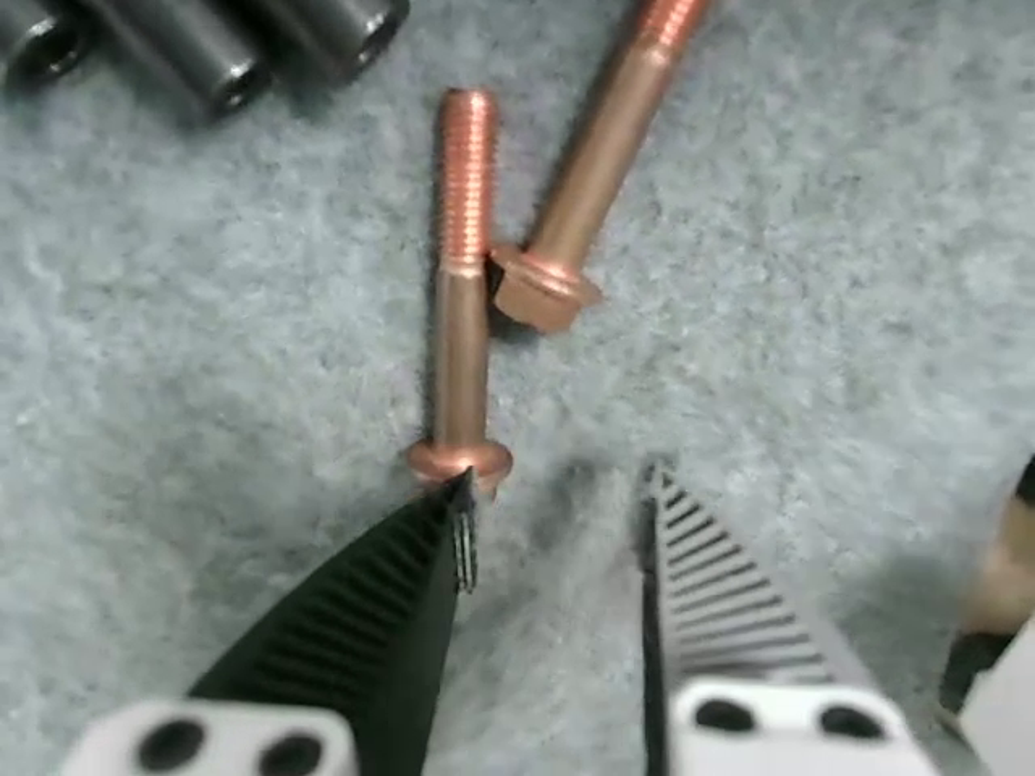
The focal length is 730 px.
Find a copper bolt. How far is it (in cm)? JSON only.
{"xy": [461, 309], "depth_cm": 12.6}
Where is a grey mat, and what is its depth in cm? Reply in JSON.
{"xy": [841, 291], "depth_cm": 13.3}
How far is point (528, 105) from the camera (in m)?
0.12
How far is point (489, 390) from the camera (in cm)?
14.3
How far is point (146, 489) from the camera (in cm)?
15.4
